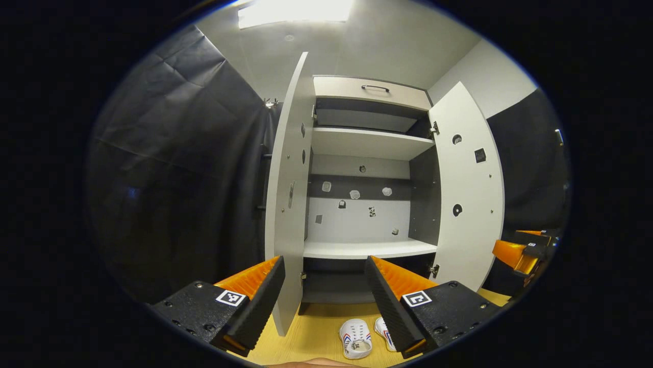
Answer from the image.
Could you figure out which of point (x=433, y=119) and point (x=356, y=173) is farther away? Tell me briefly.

I'd go with point (x=356, y=173).

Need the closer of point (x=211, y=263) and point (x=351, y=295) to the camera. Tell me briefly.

Point (x=351, y=295), it seems.

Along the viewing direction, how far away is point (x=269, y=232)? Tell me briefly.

It's 19.2 centimetres away.

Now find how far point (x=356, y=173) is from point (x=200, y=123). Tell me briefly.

That's roughly 73.9 centimetres.

